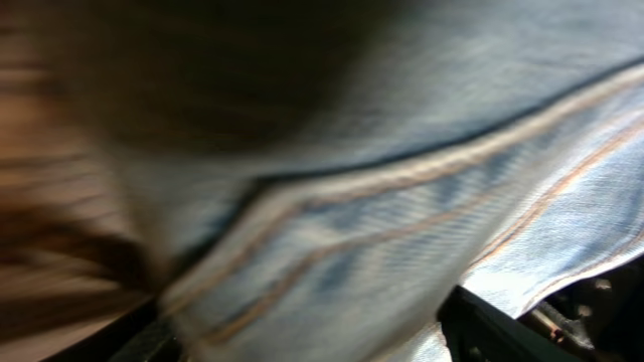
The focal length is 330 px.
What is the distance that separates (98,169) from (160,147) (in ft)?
0.04

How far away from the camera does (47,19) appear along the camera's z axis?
4.5cm

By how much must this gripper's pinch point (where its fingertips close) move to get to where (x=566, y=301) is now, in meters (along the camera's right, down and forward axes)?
(0.146, 0.038, 0.098)

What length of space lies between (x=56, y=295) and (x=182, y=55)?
58 millimetres

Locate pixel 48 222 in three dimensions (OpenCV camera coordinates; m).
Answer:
(-0.051, 0.008, 0.060)

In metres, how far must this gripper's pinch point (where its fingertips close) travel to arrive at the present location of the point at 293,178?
0.04

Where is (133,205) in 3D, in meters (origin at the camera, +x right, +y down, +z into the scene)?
(-0.039, 0.005, 0.067)

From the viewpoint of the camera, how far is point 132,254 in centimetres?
7.3

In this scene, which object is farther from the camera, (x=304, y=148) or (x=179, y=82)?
(x=304, y=148)

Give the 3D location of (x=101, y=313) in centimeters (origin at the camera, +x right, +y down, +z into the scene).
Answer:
(-5.3, 3.1, 7.7)

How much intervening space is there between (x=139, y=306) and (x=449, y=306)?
8.0cm

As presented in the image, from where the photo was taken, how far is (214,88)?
6.3 centimetres

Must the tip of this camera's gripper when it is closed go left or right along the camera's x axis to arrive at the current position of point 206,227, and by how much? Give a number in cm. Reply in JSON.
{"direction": "left", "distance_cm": 2.7}

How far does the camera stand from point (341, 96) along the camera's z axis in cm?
7.8

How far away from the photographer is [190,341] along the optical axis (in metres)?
0.09

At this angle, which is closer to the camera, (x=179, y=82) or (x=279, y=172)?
(x=179, y=82)

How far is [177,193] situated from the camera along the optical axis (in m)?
0.07

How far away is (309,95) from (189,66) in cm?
2.6

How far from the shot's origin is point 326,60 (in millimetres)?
71

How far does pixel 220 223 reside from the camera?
80 millimetres

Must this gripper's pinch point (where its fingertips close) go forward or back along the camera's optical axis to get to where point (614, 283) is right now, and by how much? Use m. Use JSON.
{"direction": "forward", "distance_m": 0.083}

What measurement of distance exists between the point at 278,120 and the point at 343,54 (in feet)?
0.07

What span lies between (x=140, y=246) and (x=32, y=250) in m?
0.02

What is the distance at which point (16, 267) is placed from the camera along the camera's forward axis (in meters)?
0.06
